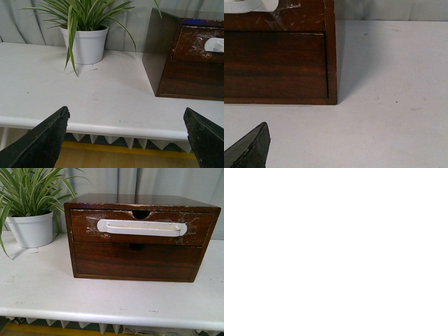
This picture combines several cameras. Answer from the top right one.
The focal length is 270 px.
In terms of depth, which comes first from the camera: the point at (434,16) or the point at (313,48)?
the point at (313,48)
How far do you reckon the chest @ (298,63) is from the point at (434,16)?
44.0 centimeters
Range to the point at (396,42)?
57.3 centimeters
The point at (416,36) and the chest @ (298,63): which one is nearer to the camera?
the chest @ (298,63)
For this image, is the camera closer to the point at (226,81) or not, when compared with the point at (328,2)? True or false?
false
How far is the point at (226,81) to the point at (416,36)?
41.1 centimeters
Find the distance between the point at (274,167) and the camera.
31.2 centimeters
